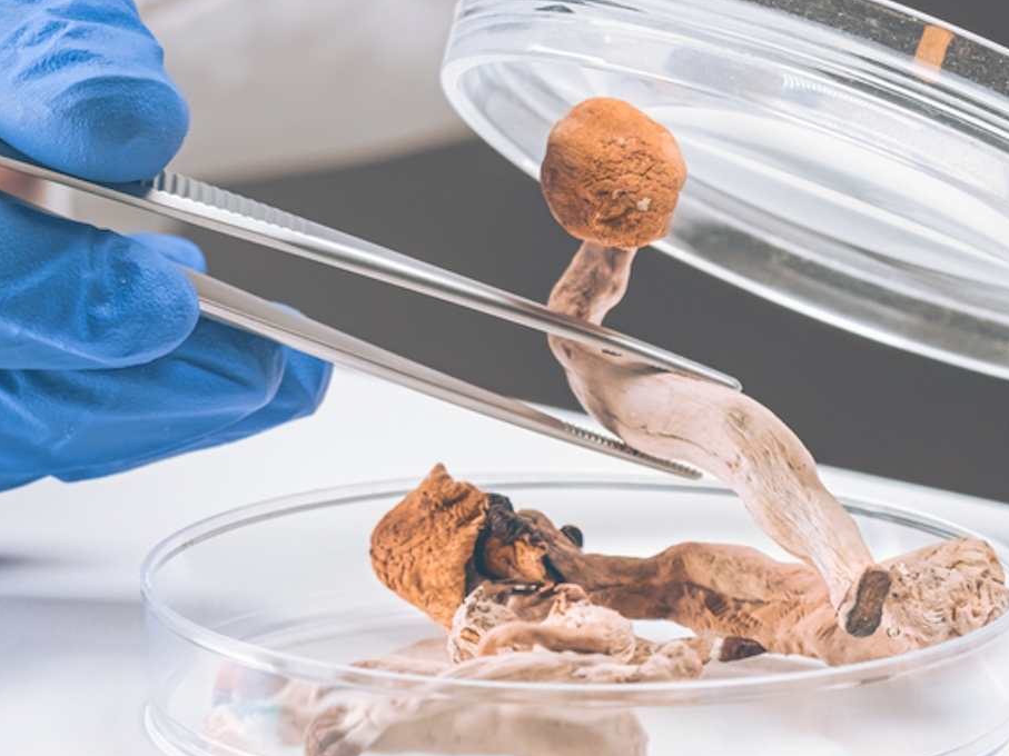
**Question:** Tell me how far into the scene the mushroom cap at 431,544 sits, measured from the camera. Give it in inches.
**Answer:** 9.6 in

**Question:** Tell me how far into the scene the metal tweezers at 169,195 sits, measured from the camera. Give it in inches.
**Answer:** 8.8 in

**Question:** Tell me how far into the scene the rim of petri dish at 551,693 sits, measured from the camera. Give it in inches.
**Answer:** 7.6 in

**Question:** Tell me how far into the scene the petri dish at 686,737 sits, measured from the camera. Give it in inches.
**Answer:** 7.7 in

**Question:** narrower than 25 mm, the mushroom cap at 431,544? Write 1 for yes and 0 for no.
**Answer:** 1

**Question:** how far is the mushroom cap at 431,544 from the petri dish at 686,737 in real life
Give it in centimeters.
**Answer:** 5.4 cm

